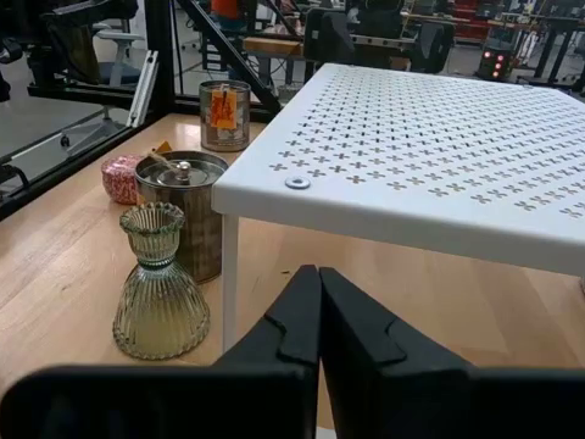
**How far do I need to slide sideways to line up with the ribbed vase located at (161, 318)?
(A) 9.2 centimetres left
(B) 9.2 centimetres right**
A

**Give the along-axis distance from the fingertip plane to the ribbed vase located at (161, 318).
(A) 5.7 centimetres
(B) 12.4 centimetres**
B

